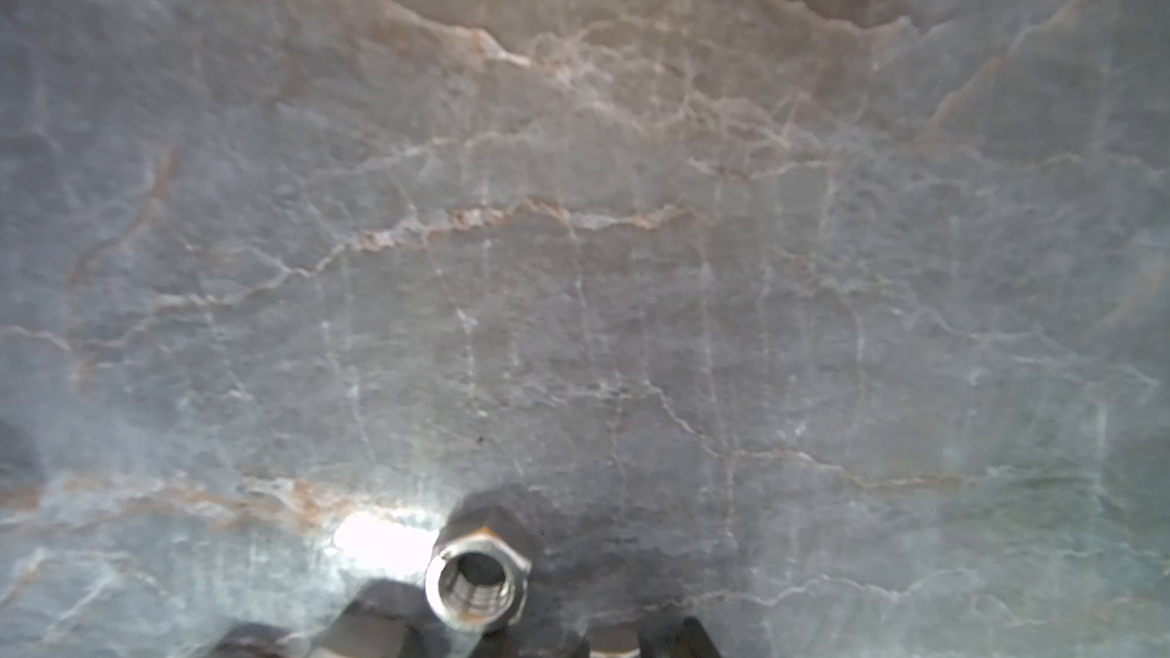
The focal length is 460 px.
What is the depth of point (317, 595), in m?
0.09
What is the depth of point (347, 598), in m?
0.09
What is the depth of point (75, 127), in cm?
7.5
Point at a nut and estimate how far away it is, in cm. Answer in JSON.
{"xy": [480, 567], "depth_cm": 9.1}
